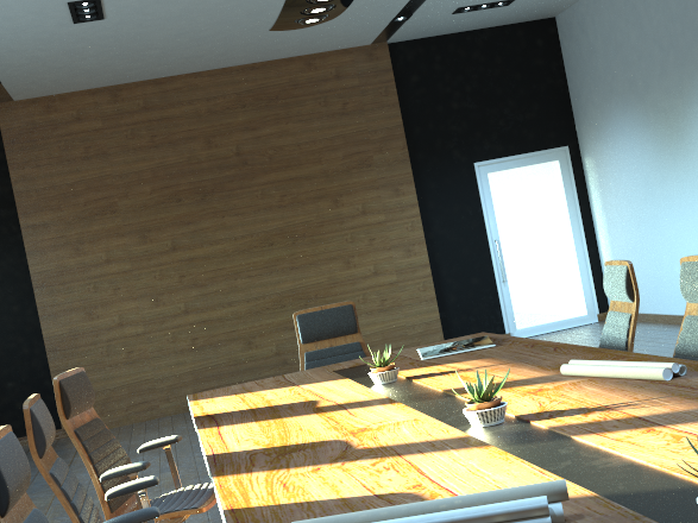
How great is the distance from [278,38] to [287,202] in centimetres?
195

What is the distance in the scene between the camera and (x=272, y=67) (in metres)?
12.0

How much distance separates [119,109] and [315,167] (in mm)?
2269

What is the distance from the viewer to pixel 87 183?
11.6 meters

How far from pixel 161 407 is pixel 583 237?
17.6ft

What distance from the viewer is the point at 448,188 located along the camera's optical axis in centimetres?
1245

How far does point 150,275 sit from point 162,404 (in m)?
1.45

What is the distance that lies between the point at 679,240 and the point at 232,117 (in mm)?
5030

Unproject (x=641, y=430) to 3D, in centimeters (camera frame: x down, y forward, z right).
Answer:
(46, 285, 79)

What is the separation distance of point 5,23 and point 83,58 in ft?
5.77

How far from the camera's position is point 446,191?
1244 cm

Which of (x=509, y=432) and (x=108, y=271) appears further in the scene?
(x=108, y=271)

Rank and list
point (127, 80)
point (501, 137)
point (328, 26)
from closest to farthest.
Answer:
point (328, 26)
point (127, 80)
point (501, 137)

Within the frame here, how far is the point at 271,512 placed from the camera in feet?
8.94

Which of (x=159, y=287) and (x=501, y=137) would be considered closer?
(x=159, y=287)

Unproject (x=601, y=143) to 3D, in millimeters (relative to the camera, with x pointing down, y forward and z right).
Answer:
(-1360, 12171, 2902)

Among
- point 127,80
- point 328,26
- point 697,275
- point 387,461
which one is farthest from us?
point 127,80

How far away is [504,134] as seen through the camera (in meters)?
12.6

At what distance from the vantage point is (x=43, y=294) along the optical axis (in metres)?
11.5

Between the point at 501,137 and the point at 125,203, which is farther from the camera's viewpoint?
the point at 501,137

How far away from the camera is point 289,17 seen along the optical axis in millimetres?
4877

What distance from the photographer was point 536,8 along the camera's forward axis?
1204cm

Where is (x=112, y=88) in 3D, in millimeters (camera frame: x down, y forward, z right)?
(-1907, 11677, -2612)
